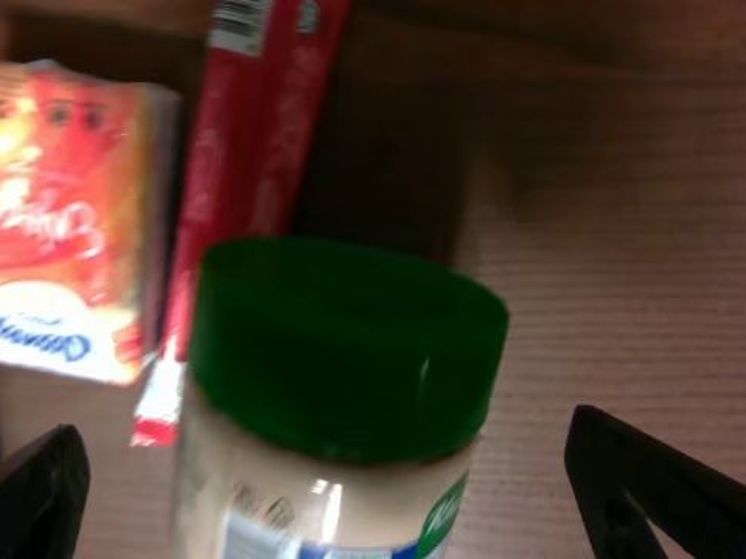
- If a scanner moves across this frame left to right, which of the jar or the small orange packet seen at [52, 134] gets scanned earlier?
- The small orange packet.
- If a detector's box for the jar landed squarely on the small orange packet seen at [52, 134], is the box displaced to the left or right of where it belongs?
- Left.
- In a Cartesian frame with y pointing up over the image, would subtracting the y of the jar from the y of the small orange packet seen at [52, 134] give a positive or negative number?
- Positive.
